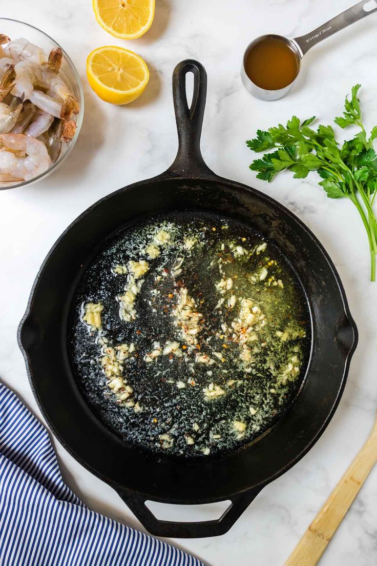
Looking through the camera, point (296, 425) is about 28.1 inches away.
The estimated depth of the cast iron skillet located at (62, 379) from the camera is 28.1 inches.
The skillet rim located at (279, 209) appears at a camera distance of 27.3 inches.
